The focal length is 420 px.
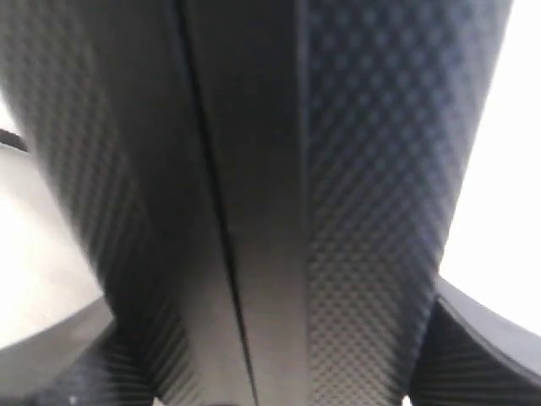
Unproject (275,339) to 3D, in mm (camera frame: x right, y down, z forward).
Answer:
(1, 25, 68)

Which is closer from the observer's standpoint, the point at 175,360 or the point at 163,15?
the point at 163,15

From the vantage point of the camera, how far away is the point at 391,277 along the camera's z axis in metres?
0.059

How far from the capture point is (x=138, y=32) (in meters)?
0.040

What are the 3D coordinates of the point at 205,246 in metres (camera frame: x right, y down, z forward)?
(-0.009, 0.008, 0.057)

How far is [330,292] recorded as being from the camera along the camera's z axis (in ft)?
0.200

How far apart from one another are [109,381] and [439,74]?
2.52 inches

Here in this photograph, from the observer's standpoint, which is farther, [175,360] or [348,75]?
[175,360]

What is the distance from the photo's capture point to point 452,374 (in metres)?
0.069

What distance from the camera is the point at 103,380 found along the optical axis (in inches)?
2.52

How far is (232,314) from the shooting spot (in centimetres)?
6.6

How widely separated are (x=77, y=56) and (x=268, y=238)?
0.031 m

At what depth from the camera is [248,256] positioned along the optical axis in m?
0.057

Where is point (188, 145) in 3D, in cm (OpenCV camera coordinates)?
(-0.9, -0.5, 4.7)

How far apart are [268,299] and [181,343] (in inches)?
0.76

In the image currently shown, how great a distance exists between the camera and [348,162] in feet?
0.158

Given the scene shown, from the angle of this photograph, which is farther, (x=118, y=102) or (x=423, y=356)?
(x=423, y=356)

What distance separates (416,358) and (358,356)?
0.016 meters

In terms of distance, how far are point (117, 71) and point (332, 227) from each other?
31mm

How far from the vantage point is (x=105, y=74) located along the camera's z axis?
0.043 meters
